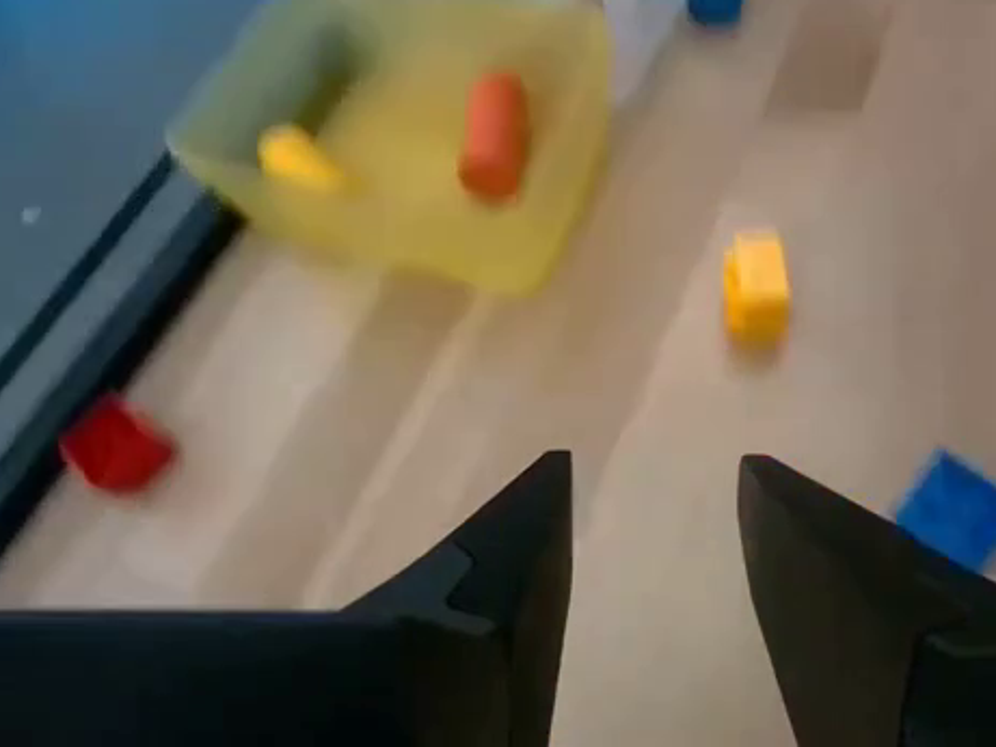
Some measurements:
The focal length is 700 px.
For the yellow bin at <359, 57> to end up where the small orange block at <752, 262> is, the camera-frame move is 0.194 meters to the right, 0.133 meters down and 0.110 meters back.
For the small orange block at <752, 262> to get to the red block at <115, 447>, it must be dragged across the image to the left.
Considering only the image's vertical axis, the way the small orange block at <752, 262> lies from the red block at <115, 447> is up.
